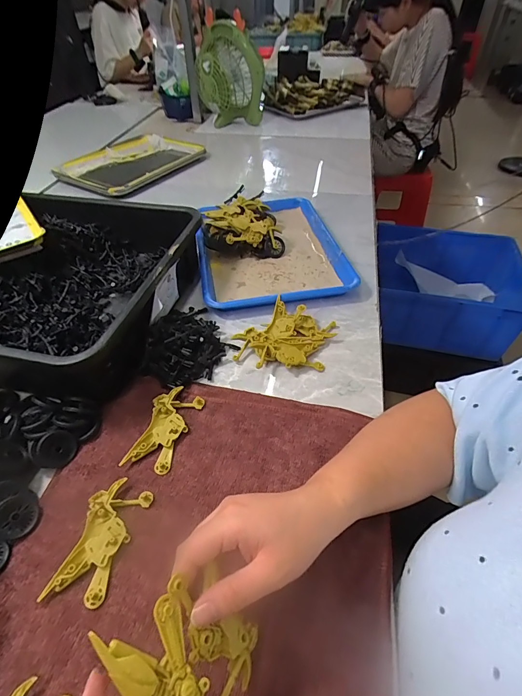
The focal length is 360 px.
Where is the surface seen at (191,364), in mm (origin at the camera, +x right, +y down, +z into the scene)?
(-89, 21, 459)

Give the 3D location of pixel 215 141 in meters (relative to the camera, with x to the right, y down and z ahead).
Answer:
(-0.162, -0.741, 1.281)

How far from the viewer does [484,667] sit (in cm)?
19.9

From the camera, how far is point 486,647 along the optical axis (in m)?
0.203

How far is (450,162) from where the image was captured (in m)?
1.603

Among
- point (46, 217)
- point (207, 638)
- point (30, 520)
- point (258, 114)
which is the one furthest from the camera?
point (258, 114)

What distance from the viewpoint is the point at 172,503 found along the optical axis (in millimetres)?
354

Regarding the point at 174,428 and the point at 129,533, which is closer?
the point at 129,533

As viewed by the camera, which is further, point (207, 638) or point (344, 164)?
point (344, 164)

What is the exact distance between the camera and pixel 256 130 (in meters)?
1.216

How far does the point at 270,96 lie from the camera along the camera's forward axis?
1.339 metres

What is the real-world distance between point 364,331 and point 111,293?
1.356 feet

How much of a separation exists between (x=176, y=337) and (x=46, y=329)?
18.0 cm

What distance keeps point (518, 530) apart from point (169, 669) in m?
0.225

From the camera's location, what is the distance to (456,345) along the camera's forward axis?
47.23 inches

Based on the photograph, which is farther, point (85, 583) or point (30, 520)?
point (30, 520)

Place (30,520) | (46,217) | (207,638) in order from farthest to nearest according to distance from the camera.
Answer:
(46,217), (30,520), (207,638)

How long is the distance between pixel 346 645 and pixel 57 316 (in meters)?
0.499

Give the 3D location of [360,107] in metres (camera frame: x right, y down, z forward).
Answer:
(0.382, -0.925, 1.378)

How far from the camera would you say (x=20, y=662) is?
272 mm

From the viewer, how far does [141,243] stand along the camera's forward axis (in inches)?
25.67

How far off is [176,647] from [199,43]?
1573mm

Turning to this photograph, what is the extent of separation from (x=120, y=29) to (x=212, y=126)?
135.9cm
